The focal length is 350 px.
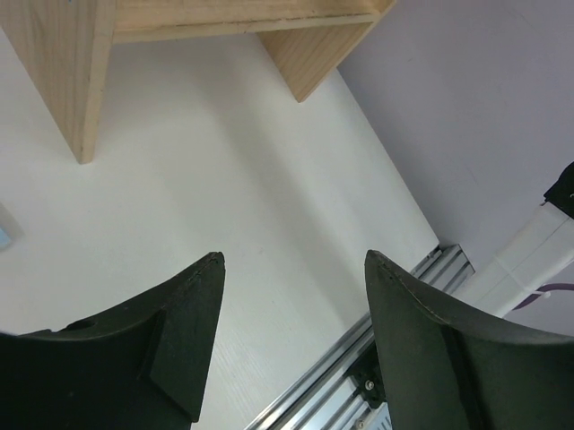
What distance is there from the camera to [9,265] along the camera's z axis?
348 mm

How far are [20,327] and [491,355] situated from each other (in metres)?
0.42

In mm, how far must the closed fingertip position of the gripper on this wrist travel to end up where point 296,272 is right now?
382

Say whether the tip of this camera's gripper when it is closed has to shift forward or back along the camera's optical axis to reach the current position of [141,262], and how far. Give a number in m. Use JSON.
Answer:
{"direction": "forward", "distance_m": 0.266}

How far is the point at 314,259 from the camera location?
0.55 m

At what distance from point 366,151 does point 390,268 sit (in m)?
0.62

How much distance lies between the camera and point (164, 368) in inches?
3.32

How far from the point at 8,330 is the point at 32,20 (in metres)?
0.30

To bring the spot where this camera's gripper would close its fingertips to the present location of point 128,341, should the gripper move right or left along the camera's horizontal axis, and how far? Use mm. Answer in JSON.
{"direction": "left", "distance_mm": 32}

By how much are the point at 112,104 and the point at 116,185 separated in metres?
0.12

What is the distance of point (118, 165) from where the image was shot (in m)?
0.44

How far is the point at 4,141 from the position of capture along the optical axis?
382mm

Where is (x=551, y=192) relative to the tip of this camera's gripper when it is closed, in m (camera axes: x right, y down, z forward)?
(0.249, -0.042, 0.184)

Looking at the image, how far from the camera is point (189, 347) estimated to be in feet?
0.34

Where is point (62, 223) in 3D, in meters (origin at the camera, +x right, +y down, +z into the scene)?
(-0.255, 0.009, 0.385)

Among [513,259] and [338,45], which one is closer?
[513,259]

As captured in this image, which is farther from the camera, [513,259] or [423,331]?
[513,259]

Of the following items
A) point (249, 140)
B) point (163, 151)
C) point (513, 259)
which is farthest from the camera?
point (249, 140)

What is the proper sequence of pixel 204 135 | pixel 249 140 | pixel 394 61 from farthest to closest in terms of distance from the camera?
pixel 394 61, pixel 249 140, pixel 204 135

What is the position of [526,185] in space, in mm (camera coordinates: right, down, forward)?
(425, -54, 626)

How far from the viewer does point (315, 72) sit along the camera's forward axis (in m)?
0.60

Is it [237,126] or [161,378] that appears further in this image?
[237,126]

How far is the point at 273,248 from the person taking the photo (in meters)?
0.52

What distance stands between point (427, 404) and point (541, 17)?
658 millimetres

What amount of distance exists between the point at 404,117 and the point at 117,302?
62.9 cm

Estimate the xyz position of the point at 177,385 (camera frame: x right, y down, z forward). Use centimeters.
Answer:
(-3.1, 4.5, 9.3)

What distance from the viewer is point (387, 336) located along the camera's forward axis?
4.39 inches
